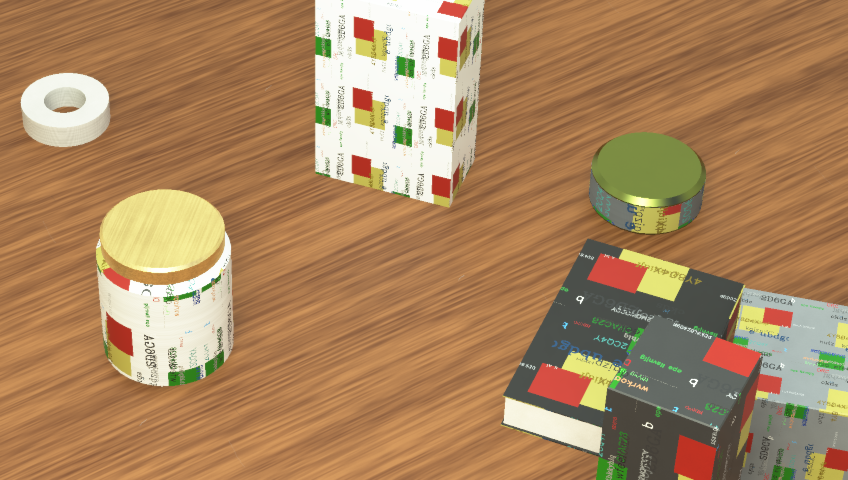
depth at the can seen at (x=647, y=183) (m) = 1.7
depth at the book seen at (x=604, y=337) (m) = 1.6
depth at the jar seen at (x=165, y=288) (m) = 1.5
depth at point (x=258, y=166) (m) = 1.7
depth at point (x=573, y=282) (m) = 1.6
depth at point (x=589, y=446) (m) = 1.5
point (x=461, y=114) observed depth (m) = 1.7
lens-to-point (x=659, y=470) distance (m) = 1.3
